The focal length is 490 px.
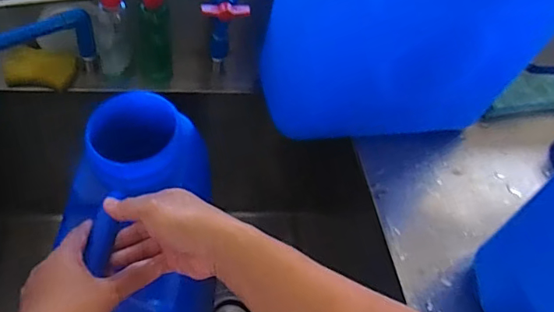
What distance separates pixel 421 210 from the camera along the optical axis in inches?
27.79

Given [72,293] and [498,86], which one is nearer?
[72,293]

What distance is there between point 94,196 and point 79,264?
13.9cm

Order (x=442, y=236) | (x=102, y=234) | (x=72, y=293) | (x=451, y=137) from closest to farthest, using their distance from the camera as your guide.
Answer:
(x=72, y=293), (x=102, y=234), (x=442, y=236), (x=451, y=137)

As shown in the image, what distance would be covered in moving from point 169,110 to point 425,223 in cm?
37.1

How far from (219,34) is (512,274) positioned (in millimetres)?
471

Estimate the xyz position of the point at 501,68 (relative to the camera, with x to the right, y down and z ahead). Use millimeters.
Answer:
(272, -112, 645)

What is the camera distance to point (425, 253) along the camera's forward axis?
66.8cm

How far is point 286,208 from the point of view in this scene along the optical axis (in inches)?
44.69

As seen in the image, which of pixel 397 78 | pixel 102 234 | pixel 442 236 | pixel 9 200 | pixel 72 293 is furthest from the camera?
pixel 9 200

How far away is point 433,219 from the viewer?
701mm

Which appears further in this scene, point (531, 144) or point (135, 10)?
point (531, 144)

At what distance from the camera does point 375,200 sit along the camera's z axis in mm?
702

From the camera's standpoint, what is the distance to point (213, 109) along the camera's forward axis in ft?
3.80

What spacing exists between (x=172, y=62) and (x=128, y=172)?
0.946 ft

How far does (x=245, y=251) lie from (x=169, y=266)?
4.09 inches

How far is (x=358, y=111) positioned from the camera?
0.66 m

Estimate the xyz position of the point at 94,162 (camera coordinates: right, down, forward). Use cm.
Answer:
(-21.5, 0.8, 54.6)

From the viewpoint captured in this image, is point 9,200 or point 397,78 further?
point 9,200

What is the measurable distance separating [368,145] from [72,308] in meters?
0.47

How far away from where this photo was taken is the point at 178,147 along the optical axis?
0.58 metres

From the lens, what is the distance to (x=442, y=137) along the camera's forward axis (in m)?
0.79

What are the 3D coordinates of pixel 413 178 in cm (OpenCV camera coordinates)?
(18.6, 2.8, 73.3)
